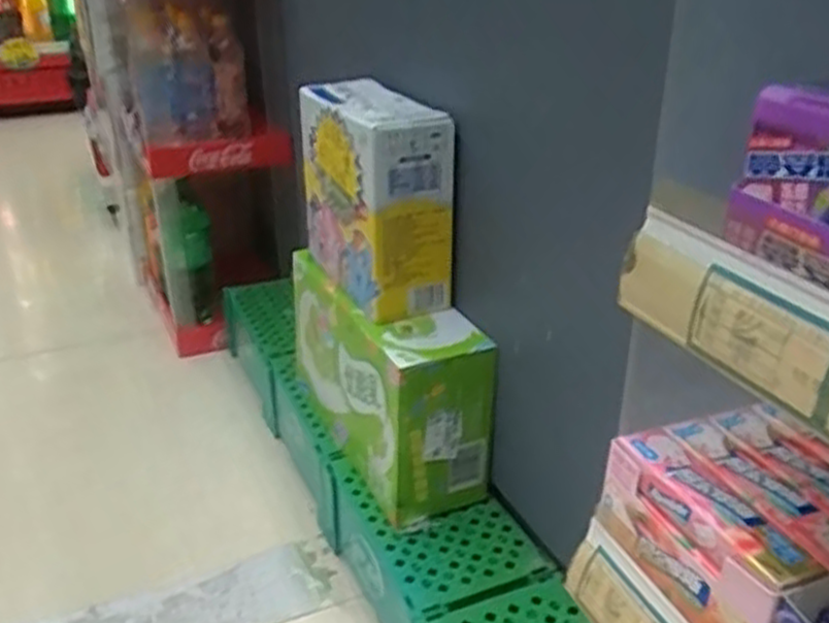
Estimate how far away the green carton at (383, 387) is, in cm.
99.2
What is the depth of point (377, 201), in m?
0.886
